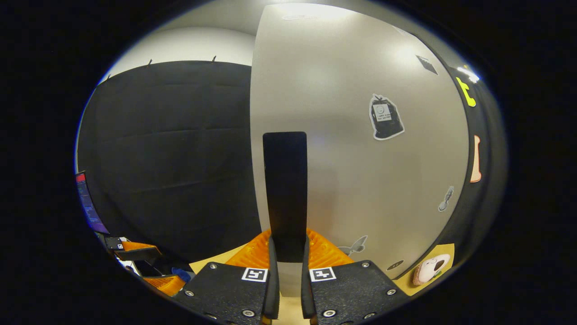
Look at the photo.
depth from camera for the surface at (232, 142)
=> 662 mm
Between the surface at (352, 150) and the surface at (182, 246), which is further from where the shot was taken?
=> the surface at (182, 246)
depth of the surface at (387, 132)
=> 119 mm
